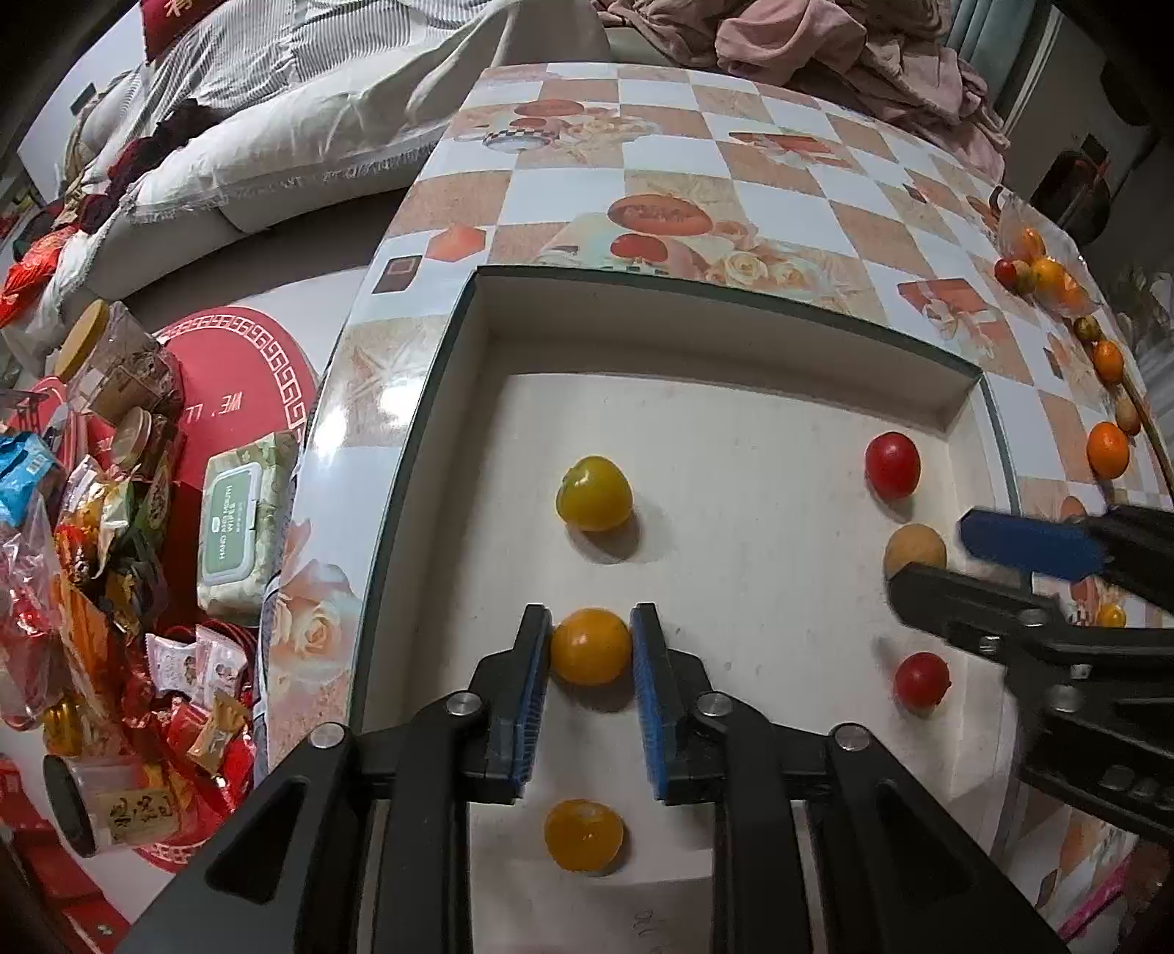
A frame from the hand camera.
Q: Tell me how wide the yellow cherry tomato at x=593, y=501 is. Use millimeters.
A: 21 mm.
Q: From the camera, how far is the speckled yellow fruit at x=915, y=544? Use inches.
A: 4.7 in.
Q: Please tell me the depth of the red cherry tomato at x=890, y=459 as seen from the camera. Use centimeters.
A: 13.2 cm.
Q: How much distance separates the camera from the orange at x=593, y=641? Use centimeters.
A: 11.1 cm.
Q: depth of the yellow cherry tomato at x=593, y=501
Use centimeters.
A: 12.6 cm.
